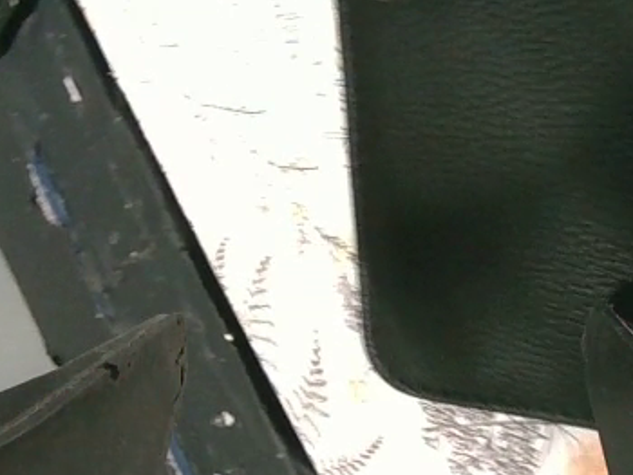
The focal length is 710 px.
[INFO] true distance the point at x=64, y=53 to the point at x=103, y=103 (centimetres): 3.1
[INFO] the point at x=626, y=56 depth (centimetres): 14.0
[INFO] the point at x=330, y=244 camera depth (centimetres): 23.1
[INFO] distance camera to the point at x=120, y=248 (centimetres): 30.6
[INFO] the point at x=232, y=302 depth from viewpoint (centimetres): 26.5
